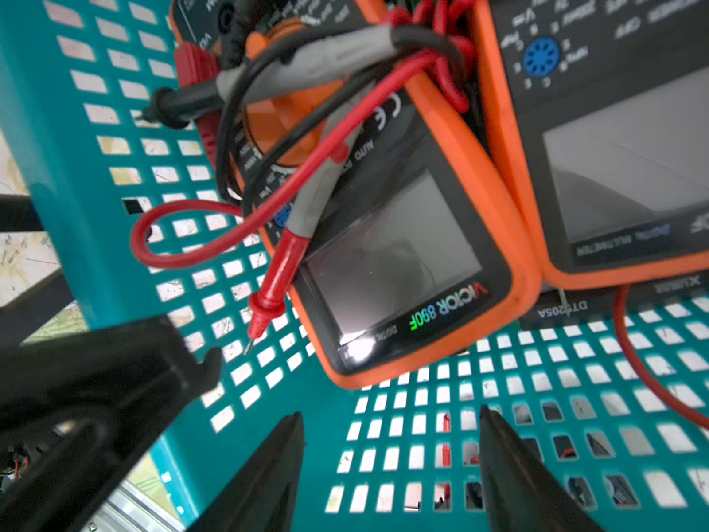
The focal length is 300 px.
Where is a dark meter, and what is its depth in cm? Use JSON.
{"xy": [418, 274], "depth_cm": 8.9}
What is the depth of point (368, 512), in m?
0.104
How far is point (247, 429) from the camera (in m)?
0.130
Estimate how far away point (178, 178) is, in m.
0.127
